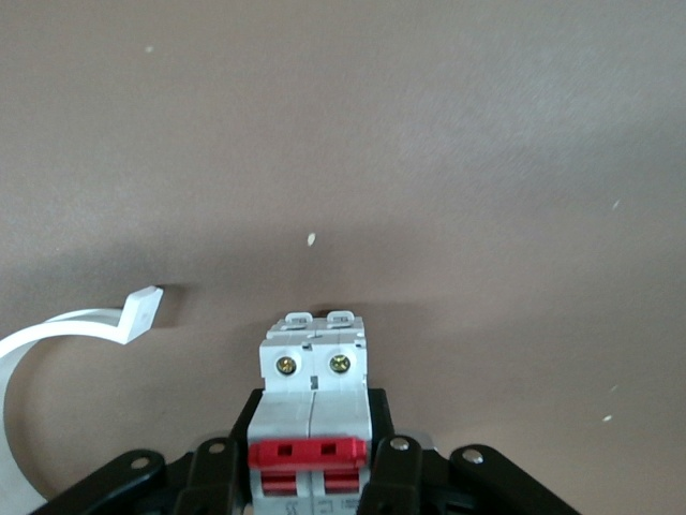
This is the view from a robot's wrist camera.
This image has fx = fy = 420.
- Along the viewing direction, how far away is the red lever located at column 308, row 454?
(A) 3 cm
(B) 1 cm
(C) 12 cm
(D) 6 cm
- C
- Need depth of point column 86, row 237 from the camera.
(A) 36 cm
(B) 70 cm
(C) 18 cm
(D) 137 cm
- C
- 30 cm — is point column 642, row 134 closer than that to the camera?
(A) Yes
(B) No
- A
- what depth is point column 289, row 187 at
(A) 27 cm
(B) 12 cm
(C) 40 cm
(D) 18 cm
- D
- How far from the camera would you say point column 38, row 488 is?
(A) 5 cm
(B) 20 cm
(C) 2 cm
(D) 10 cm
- B
